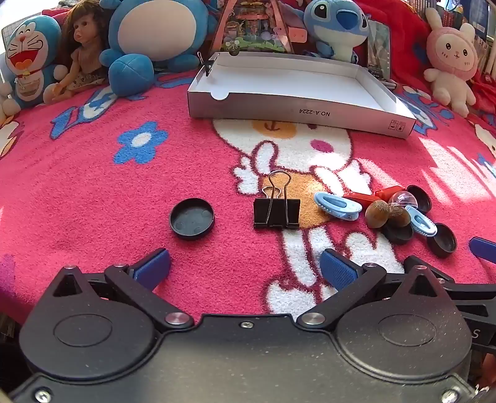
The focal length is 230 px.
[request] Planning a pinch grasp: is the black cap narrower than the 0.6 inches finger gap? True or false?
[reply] false
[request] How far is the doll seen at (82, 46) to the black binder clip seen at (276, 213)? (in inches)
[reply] about 21.0 inches
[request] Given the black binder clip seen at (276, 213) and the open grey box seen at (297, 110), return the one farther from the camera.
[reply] the open grey box
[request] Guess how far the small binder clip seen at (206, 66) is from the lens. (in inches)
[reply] about 12.7 inches
